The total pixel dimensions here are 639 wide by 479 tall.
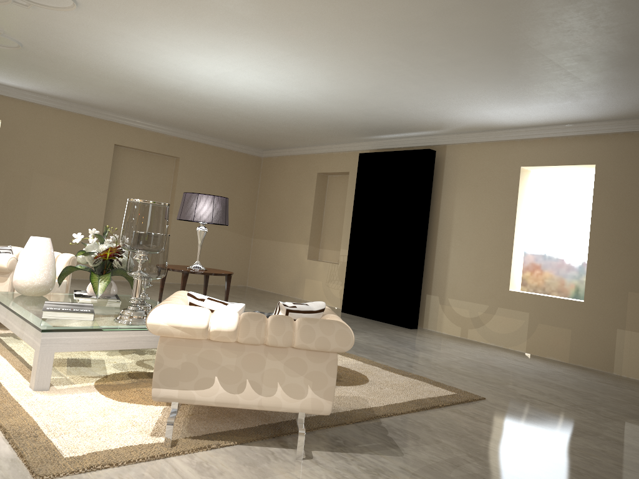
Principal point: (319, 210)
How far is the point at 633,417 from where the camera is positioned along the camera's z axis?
3.52 m

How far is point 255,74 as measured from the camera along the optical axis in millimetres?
5166

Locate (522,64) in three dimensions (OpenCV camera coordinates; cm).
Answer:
(151, -108, 412)

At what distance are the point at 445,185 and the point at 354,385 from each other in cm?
375

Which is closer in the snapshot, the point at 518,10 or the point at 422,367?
the point at 518,10

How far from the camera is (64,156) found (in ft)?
24.4

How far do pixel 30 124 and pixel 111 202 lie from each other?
59.3 inches

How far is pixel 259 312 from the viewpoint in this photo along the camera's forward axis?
8.28 ft

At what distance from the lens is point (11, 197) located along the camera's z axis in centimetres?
703

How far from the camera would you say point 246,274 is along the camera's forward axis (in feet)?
31.0

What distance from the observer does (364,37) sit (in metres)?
3.96

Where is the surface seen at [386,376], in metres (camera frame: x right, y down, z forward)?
(0.46, 1.15, 3.82)

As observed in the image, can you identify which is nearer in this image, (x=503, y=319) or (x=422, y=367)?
(x=422, y=367)

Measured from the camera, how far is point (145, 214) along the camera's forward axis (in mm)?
3025

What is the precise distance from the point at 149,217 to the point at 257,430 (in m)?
1.28

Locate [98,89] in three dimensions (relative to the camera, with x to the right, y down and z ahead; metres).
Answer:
(-2.61, -1.42, 6.51)

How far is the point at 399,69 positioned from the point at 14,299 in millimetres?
3888

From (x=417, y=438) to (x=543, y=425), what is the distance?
93 cm

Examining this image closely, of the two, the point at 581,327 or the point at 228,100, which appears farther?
the point at 228,100

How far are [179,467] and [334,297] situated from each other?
5.87 m

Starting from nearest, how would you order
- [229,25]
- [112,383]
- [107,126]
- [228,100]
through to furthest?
[112,383] → [229,25] → [228,100] → [107,126]

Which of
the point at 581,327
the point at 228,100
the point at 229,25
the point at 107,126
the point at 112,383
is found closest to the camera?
the point at 112,383

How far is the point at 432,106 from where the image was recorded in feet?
18.2
